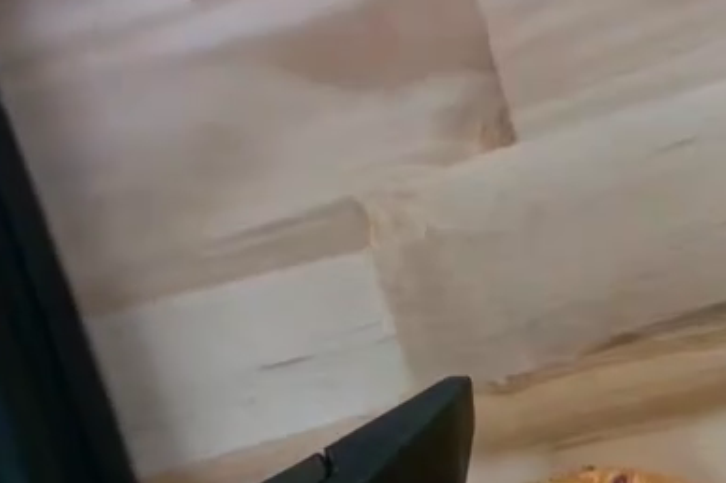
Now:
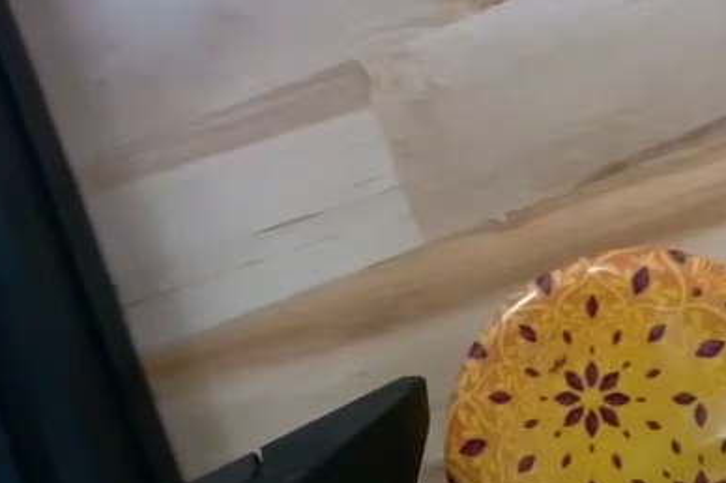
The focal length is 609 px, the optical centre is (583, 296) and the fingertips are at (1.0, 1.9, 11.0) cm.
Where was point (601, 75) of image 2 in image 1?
[620, 232]
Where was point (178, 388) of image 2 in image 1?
out of view
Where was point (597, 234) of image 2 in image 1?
[602, 407]
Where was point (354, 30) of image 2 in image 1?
[354, 166]
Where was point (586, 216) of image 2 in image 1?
[591, 387]
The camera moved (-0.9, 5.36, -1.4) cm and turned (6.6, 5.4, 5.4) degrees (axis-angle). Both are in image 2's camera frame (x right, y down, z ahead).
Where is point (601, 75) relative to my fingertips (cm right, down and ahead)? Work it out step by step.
Match in image 1: (620, 232)
Lens distortion: small
With the camera's turn undone = (620, 232) rotated by (-6.6, -5.4, -5.4) degrees = (560, 302)
Parallax in y = 302 - 75 = 227 px
Pixels from centre = 302 - 296 = 6 px
Depth = (focal length * move down - pixels from centre * move ahead) / parallax = (609 * 5.36 - 6 * (-1.4)) / 227 = (3264.24 - (-8.4)) / 227 = 3272.64 / 227 = 14.4 cm
Right of the camera = (x - centre x) * depth / focal length = (601 - 583) * 14.4 / 609 = 0.4 cm
Down from the camera = (y - centre y) * depth / focal length = (75 - 296) * 14.4 / 609 = -5.2 cm
From the fingertips = (right, down, depth) - fingertips = (0.4, -5.2, 14.4) - (1.0, 1.9, 11.0) = (-0.6, -7.1, 3.4) cm
Would the fingertips close on that exact spot? no
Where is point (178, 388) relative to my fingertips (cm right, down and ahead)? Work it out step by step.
Match in image 1: out of view, so can't triangulate
Estimated depth ~ 13.2 cm
Right of the camera = (x - centre x) * depth / focal length = (178 - 583) * 13.2 / 609 = -8.8 cm
Down from the camera = (y - centre y) * depth / focal length = (388 - 296) * 13.2 / 609 = 2.0 cm
From the fingertips = (right, down, depth) - fingertips = (-8.8, 2.0, 13.2) - (1.0, 1.9, 11.0) = (-9.8, 0.1, 2.2) cm
Would the fingertips close on that exact spot? no
